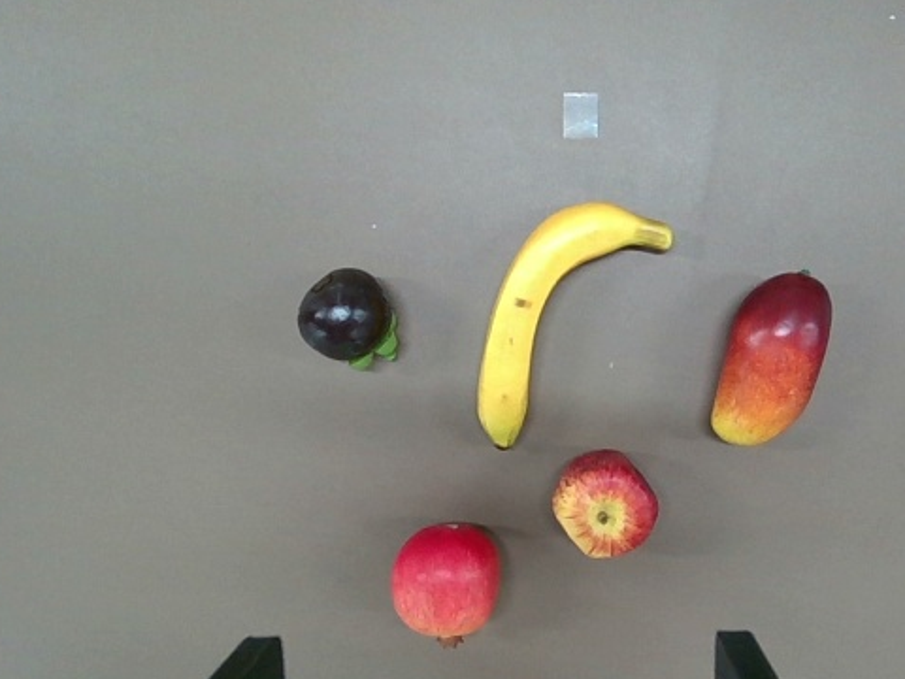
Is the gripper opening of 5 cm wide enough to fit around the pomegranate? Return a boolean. False
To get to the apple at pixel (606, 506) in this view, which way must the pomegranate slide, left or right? right
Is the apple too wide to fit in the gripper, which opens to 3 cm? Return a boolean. True
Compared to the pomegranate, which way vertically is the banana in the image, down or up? up
